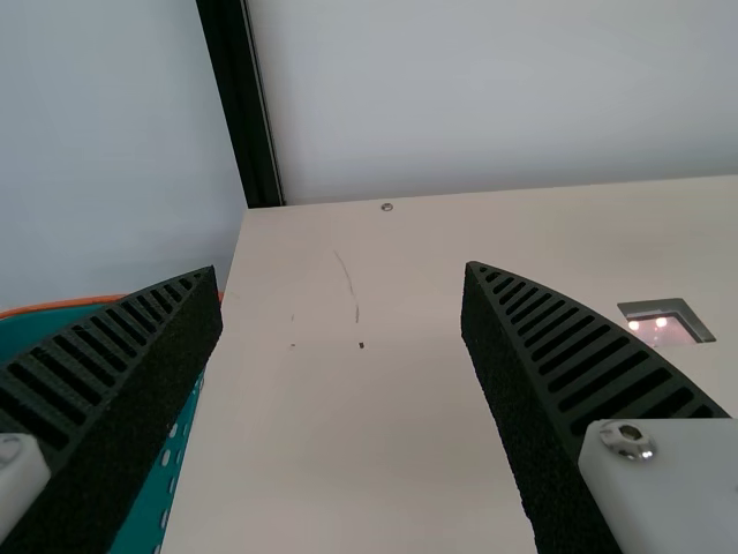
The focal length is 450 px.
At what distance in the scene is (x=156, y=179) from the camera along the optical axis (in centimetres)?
53.2

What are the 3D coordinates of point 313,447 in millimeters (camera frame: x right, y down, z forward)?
(-39, 122, 308)

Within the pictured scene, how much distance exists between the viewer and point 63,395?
81 mm

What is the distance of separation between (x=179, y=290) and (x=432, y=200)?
439mm

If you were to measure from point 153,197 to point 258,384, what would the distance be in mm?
323

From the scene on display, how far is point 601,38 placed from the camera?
0.476m

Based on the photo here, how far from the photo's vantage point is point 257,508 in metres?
0.279

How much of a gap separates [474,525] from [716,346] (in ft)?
0.840

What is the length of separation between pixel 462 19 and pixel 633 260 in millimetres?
296

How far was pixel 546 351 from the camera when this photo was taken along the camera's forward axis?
0.094 meters

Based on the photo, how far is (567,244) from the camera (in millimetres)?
464

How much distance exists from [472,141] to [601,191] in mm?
166

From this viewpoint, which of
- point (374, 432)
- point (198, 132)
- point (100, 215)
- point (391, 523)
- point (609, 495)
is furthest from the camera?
point (100, 215)

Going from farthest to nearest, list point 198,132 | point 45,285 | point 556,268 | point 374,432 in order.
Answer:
point 45,285, point 198,132, point 556,268, point 374,432

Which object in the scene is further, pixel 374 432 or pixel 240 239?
pixel 240 239

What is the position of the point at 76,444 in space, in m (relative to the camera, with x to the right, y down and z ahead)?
(-0.048, 0.029, 0.073)

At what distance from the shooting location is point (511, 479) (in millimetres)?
289

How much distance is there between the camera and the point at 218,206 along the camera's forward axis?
56.3cm

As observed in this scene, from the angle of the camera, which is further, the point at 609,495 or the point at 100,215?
the point at 100,215

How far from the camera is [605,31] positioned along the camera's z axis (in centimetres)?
47.2

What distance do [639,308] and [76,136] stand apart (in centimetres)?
59.8

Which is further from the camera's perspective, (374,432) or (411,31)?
(411,31)

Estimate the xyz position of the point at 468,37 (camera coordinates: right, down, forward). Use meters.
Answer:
(0.103, -0.241, 0.464)
